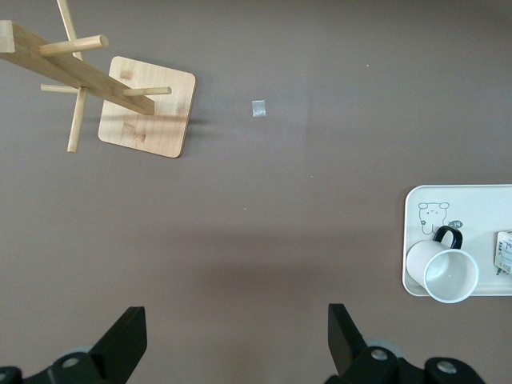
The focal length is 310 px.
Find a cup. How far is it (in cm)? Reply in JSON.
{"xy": [445, 270], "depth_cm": 58.0}
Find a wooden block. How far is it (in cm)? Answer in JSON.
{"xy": [157, 134], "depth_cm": 58.5}
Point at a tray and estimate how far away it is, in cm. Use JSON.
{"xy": [478, 210], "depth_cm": 59.1}
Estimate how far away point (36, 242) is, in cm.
61.5
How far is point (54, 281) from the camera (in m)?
0.622
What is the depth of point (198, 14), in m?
0.567
